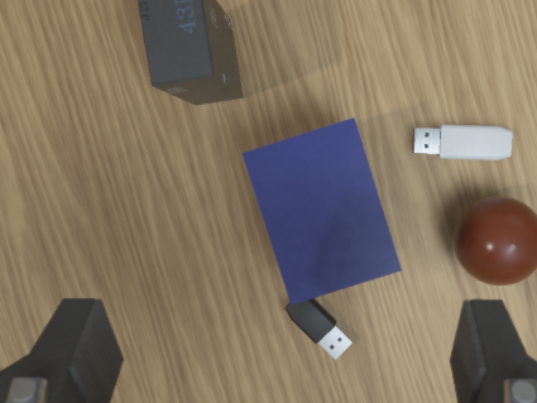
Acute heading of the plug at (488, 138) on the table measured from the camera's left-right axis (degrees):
2°
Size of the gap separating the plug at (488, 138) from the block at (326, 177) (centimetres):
2.4 cm
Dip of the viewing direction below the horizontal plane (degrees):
83°
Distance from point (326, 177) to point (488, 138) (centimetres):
8.8 cm
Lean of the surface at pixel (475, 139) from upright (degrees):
90°
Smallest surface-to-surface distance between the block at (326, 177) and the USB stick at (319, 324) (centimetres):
0.5 cm
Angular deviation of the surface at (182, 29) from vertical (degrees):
90°
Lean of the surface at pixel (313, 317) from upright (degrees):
89°
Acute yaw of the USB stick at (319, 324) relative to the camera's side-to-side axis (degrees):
45°
